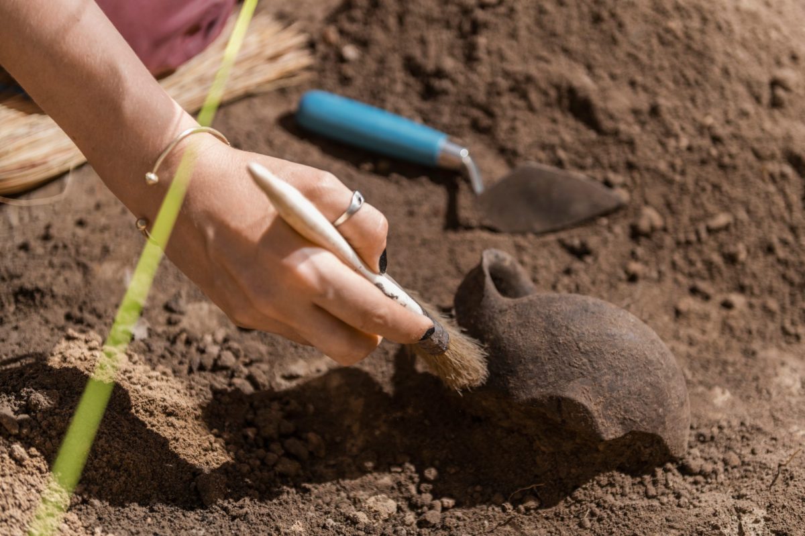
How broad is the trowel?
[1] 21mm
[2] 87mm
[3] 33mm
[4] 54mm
4
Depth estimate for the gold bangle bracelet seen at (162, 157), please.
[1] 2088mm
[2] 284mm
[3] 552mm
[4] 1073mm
3
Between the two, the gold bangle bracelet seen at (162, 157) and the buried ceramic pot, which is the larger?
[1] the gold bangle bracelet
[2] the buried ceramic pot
2
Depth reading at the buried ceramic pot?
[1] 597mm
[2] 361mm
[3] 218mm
1
